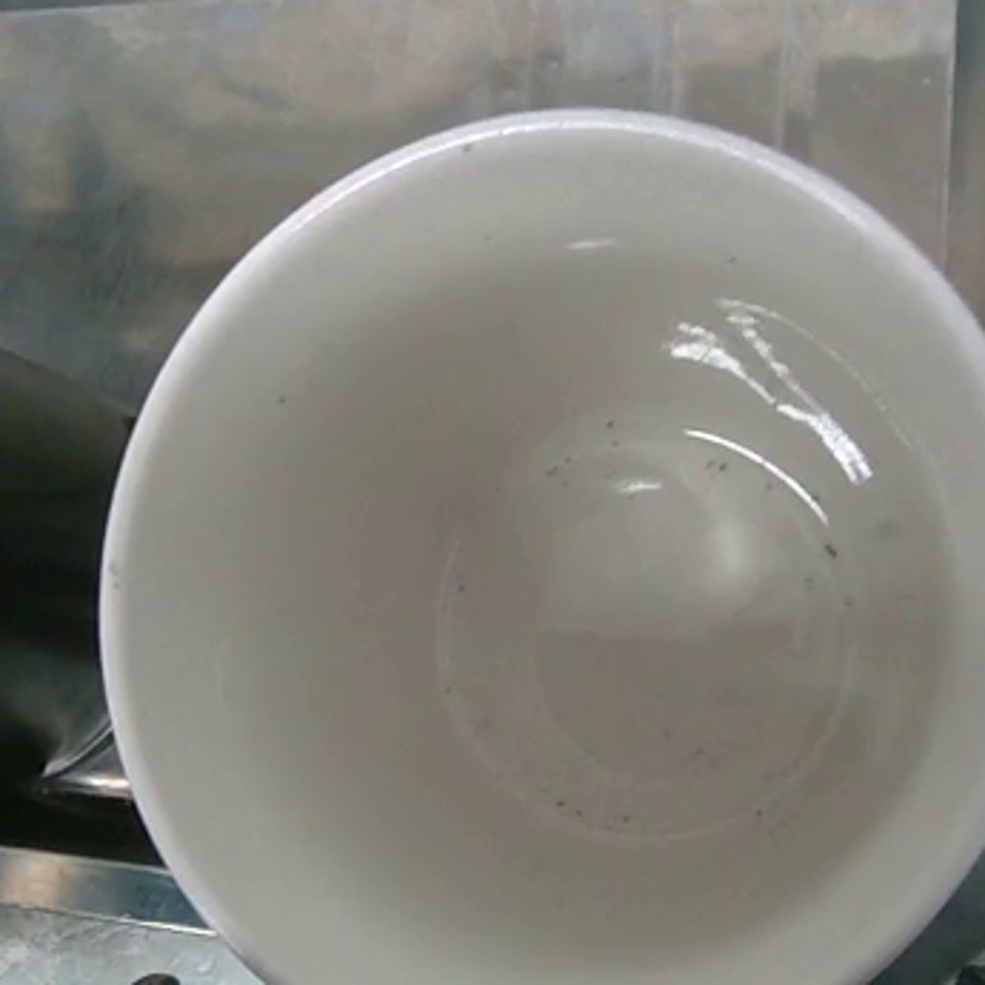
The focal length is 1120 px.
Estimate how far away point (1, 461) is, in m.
0.162
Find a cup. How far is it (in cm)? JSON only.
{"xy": [581, 583], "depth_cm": 16.9}
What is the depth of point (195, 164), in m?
0.208
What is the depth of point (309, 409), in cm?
11.6
